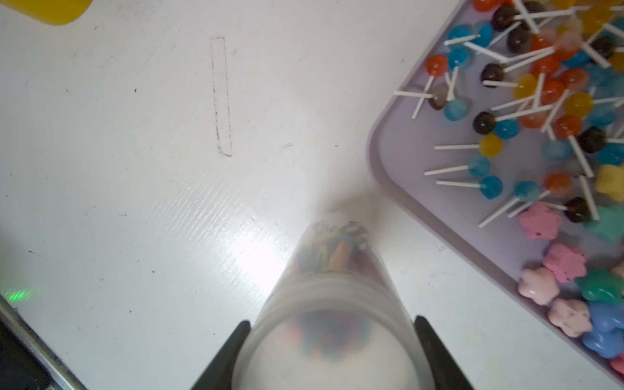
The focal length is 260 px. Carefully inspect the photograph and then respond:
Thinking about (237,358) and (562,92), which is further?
(562,92)

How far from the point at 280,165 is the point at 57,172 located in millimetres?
212

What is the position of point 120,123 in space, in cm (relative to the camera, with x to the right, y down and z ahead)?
(-16.6, -5.9, 23.4)

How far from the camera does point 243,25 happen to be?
207mm

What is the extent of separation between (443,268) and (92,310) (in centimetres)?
31.4

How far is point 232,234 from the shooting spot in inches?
8.79

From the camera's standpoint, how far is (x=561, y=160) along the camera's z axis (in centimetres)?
16.7

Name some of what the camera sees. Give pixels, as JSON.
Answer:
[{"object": "jar", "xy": [330, 278]}]

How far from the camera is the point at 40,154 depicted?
9.90 inches

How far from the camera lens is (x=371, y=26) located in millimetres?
189

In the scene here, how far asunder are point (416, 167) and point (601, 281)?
134mm

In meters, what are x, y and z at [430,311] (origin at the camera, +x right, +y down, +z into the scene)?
(0.091, 0.083, 0.199)

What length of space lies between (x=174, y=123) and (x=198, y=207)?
6.9 centimetres

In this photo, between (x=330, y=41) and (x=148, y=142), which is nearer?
(x=330, y=41)

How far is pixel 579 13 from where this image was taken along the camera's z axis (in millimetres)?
157

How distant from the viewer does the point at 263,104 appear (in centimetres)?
20.9

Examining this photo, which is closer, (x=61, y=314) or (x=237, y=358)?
(x=237, y=358)

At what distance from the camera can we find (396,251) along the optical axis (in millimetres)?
200
